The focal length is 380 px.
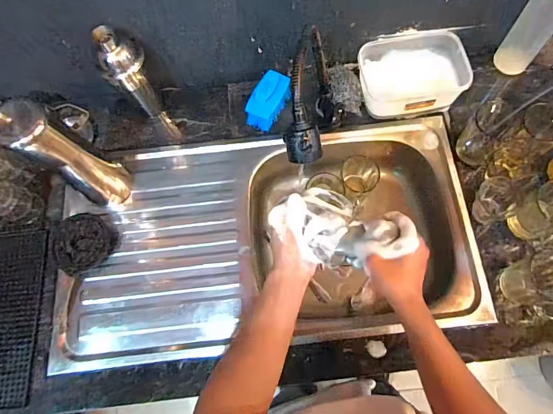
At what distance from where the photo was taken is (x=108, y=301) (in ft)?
2.192

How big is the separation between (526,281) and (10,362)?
93.3cm

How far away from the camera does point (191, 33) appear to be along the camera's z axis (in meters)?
0.715

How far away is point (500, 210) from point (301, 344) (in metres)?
0.425

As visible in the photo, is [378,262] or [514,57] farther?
[514,57]

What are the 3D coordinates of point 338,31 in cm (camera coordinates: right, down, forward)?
(11.5, -31.9, 68.7)

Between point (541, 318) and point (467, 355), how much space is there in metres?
0.140

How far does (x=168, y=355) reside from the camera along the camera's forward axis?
64.9 centimetres

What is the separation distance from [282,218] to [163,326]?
1.010 feet

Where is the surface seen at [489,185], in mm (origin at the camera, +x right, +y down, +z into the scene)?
(385, -38, 665)

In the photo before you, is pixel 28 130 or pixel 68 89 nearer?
pixel 28 130

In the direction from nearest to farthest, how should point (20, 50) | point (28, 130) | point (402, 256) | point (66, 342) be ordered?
point (402, 256) < point (28, 130) < point (66, 342) < point (20, 50)

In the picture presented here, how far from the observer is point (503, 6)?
67.8 cm

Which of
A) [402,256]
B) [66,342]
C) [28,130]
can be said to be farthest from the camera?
[66,342]

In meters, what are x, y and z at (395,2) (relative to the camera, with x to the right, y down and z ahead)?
(0.209, -0.359, 0.655)

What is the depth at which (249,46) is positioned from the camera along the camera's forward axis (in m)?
0.739

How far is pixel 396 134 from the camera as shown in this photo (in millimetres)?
745

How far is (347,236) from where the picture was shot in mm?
561

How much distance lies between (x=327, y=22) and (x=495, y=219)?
0.461 metres

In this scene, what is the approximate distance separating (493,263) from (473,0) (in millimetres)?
475

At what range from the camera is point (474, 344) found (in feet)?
1.974

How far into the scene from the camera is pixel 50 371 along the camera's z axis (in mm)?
649

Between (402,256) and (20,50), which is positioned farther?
(20,50)
